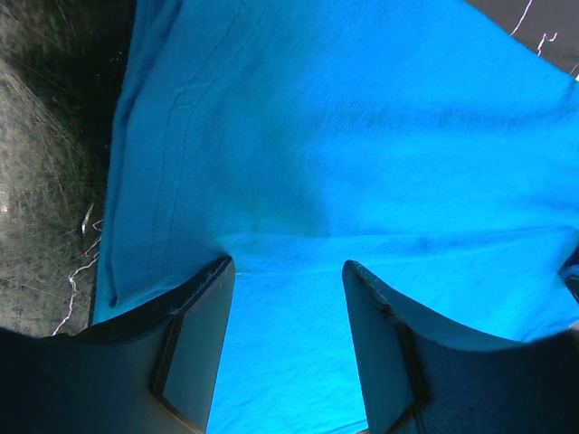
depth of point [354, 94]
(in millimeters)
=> That's 141 millimeters.
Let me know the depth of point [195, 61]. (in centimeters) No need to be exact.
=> That's 11 centimeters.
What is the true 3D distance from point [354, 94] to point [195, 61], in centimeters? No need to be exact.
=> They're about 6 centimeters apart.
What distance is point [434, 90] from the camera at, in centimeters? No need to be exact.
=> Depth: 16 centimeters.
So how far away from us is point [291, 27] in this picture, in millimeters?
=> It's roughly 117 millimeters from the lens.
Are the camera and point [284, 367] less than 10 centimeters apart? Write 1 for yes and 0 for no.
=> 0
